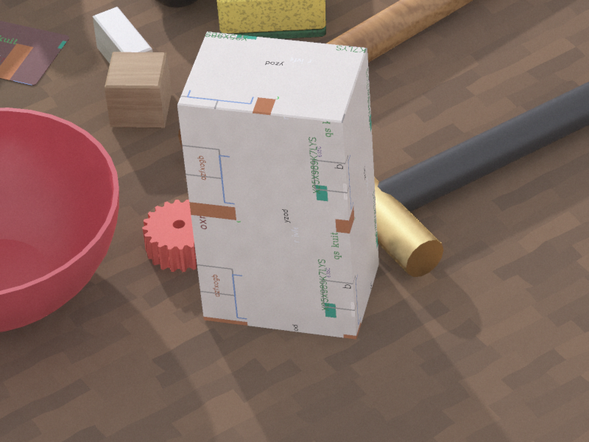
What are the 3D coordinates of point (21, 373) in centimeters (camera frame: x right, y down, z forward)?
(-15.9, 8.9, 145.0)

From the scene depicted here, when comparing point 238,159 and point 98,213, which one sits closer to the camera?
point 238,159

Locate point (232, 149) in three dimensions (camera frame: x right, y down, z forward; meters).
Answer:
(-0.034, -0.039, 1.370)

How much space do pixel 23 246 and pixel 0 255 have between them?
15 millimetres

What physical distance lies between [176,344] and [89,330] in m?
0.054

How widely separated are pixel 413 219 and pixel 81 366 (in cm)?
21.6

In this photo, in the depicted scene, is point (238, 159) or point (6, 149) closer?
point (238, 159)

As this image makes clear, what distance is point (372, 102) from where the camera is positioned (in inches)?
63.22

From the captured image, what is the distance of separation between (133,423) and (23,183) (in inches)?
7.74

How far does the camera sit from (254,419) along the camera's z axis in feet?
4.634

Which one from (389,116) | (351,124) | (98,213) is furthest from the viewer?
(389,116)

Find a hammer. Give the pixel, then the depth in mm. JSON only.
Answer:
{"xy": [464, 171], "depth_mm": 1524}

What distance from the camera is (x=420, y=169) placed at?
1518 mm

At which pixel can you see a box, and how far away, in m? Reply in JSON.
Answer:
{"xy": [281, 183], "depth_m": 1.379}

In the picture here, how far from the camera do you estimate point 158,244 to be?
149.4cm

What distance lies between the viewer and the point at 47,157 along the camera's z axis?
1.526 metres

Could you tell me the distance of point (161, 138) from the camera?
1592 mm

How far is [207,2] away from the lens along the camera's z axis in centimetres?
169.1

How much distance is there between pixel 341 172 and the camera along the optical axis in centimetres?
136.3
